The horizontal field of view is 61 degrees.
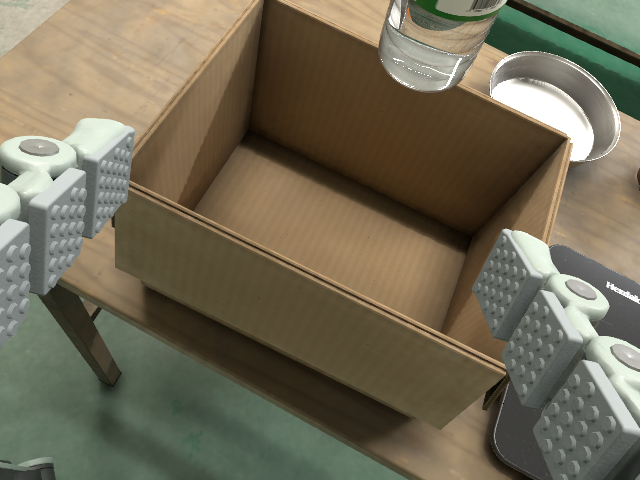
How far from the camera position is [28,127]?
49.3 centimetres

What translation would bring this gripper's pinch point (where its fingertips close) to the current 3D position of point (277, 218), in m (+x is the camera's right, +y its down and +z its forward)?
(-0.037, -0.015, 0.345)

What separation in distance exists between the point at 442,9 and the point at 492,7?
0.090 feet

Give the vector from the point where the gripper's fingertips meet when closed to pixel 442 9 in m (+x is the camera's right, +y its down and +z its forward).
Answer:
(0.067, -0.120, 0.144)

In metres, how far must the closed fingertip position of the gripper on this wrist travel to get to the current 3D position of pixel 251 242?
0.159

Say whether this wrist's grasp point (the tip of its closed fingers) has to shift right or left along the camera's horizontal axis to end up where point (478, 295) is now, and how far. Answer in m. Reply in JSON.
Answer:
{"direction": "right", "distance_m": 0.048}

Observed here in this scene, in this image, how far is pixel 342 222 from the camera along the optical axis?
19.92 inches

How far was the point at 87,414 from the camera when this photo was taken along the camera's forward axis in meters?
1.085

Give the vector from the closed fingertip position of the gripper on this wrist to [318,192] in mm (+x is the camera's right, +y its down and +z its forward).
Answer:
(0, -41, 366)

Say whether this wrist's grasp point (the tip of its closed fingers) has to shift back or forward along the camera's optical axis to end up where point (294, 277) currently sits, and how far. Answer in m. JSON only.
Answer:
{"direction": "forward", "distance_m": 0.156}

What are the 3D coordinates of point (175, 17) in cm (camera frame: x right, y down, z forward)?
(-15.6, -24.1, 58.8)

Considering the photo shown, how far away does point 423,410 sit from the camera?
0.349 meters

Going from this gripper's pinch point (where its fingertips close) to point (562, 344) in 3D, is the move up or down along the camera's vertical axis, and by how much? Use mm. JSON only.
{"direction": "down", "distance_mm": 27}

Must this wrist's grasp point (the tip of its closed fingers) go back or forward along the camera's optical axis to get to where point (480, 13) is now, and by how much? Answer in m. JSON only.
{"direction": "forward", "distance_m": 0.145}

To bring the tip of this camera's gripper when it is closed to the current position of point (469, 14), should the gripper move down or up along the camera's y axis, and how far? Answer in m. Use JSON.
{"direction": "up", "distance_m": 0.117}

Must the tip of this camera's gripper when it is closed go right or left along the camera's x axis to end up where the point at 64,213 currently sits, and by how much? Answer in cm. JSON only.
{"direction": "left", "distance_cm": 5.0}

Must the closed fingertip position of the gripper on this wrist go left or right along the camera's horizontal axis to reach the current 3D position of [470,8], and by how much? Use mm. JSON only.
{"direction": "right", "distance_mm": 82}

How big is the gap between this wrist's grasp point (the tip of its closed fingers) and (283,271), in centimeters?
15.8
